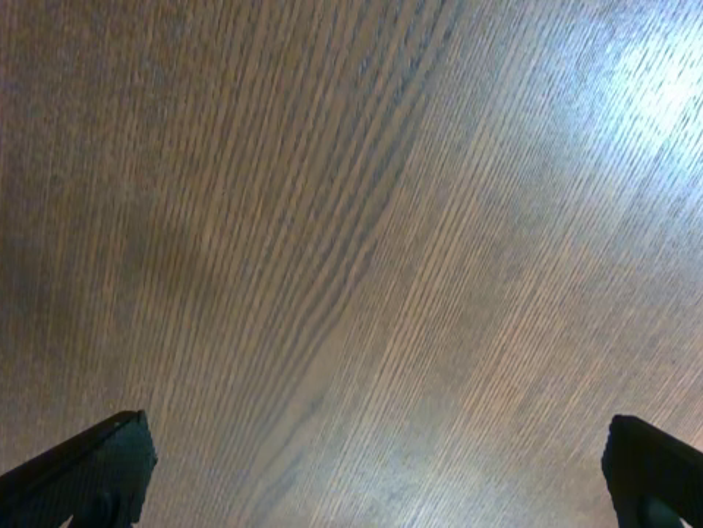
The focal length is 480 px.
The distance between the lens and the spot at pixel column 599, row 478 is 0.27 m.
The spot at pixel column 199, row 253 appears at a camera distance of 0.18 m.
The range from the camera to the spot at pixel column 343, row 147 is 0.17 m.
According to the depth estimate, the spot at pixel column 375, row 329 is 0.21 m from the camera.
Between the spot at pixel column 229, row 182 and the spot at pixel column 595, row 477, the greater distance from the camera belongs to the spot at pixel column 595, row 477.
